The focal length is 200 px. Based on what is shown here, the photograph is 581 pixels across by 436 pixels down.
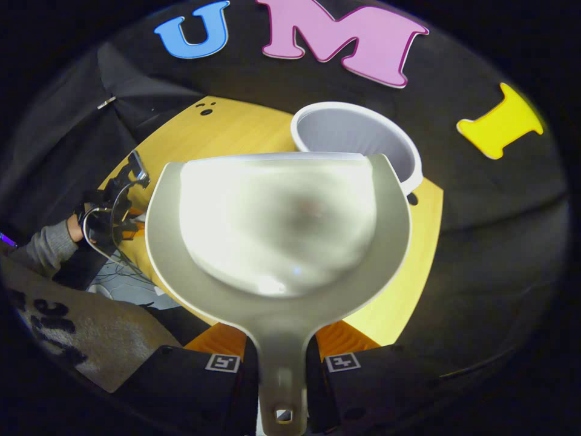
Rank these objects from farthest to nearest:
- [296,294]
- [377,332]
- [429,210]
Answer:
[429,210]
[377,332]
[296,294]

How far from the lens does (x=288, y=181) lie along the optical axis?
0.510 ft

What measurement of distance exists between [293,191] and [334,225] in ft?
0.150

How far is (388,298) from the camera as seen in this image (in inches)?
15.54

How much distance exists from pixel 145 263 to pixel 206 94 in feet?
2.584

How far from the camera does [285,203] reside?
0.511 feet

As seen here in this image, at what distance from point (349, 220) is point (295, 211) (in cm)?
4.5

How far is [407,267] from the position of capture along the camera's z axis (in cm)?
42.6

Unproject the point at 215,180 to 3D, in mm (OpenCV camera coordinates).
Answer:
(-62, -36, 151)

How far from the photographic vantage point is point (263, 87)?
48.4cm

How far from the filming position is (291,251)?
0.485ft

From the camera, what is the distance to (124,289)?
961 millimetres

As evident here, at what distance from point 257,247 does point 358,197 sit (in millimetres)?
97

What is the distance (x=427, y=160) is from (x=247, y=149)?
1.755 ft

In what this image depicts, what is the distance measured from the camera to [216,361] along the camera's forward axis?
0.057 m

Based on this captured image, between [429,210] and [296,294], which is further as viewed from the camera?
[429,210]

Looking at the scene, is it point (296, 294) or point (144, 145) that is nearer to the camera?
point (296, 294)

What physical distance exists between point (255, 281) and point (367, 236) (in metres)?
0.098

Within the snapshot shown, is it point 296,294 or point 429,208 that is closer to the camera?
point 296,294

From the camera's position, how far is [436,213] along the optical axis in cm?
49.4

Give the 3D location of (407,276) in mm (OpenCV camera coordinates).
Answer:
(308, 169, 417)

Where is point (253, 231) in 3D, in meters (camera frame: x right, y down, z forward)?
(-0.029, 0.012, 0.151)

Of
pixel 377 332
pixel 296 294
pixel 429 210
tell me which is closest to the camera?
pixel 296 294
